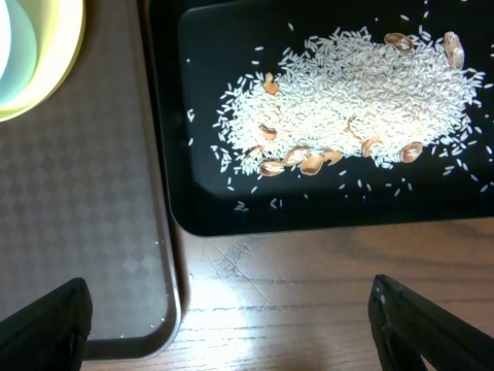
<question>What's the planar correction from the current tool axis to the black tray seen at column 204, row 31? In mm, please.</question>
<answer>17mm to the left and 71mm up.</answer>
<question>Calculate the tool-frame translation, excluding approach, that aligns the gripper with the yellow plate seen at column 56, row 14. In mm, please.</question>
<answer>140mm to the left and 84mm up.</answer>
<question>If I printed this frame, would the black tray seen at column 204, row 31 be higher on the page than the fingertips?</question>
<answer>Yes.</answer>
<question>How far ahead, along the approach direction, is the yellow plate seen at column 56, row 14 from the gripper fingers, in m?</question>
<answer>0.233m.</answer>
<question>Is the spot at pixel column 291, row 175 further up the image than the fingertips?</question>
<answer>Yes.</answer>
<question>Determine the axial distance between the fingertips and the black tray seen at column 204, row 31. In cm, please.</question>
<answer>22.2cm.</answer>
